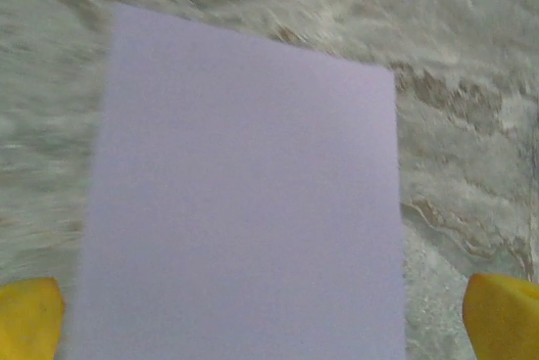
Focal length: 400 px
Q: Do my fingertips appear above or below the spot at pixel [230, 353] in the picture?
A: above
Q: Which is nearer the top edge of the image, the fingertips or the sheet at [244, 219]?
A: the sheet at [244, 219]
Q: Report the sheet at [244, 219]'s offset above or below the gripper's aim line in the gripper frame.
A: down 6.3 centimetres
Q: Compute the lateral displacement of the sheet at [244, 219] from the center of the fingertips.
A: left 0.9 centimetres
